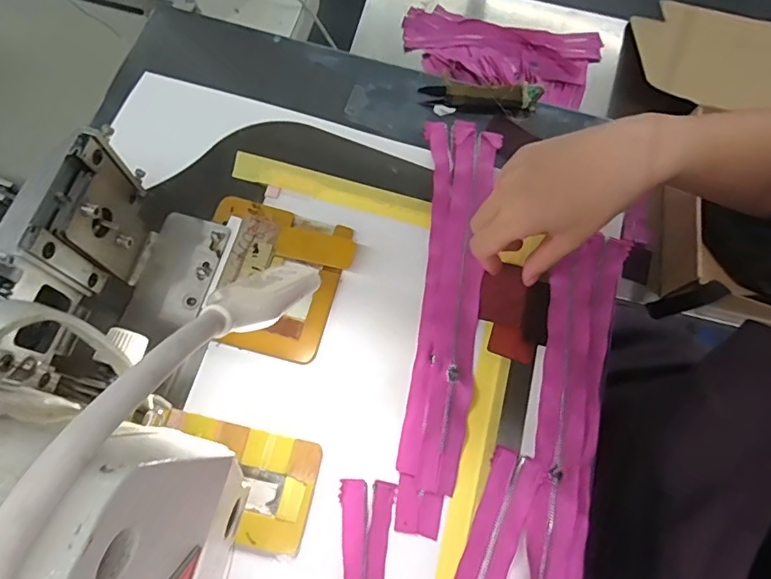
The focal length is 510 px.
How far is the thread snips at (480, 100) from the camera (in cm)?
45.4
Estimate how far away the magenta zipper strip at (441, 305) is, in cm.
38.8
